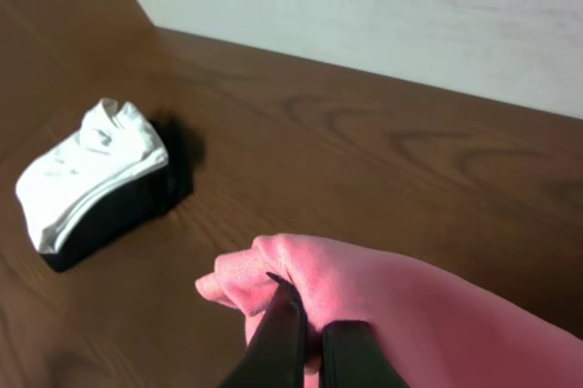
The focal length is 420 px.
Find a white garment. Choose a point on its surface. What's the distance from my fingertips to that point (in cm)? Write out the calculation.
Where the fingertips would meet: at (312, 307), depth ≈ 9.5 cm
White garment: at (112, 151), depth ≈ 60.3 cm
Forward = object depth - fingertip depth = 60.3 - 9.5 = 50.8 cm
Right of the fingertips ≈ -29.0 cm
Down from the fingertips ≈ -3.9 cm
Distance = √(forward² + right² + down²) = √(50.8² + (-29.0)² + (-3.9)²) = 58.6 cm
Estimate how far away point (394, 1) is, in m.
0.526
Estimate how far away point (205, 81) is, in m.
0.786
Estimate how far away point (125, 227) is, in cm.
59.6
